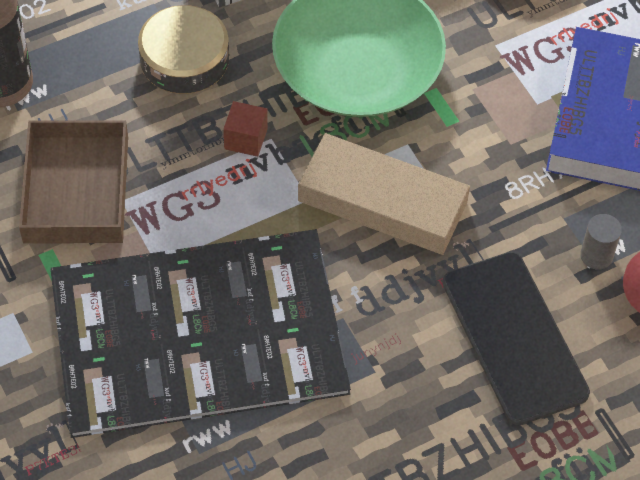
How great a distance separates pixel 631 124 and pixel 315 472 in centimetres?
44.5

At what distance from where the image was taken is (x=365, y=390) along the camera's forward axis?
4.897 feet

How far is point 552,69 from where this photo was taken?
1675 millimetres

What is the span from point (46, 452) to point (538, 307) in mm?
441

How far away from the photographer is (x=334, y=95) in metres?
1.65

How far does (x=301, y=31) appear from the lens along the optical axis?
5.491ft

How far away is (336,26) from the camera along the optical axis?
1689mm

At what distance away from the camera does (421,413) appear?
4.863 ft

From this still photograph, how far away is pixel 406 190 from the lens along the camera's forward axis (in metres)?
1.56

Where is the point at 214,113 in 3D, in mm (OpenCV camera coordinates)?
(-99, -119, 1642)

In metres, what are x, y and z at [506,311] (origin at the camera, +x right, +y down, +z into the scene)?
(0.163, 0.062, 1.526)

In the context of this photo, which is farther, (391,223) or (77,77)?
(77,77)

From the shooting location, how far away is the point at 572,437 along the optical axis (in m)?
1.47

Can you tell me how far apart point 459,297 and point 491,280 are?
34 mm

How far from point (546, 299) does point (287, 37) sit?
1.168 ft

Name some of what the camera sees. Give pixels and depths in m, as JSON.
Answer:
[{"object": "phone", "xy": [515, 338], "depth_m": 1.512}, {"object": "can", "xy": [183, 49], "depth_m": 1.637}]

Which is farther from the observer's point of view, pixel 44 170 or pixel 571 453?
pixel 44 170

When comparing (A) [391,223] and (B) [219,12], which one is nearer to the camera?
(A) [391,223]
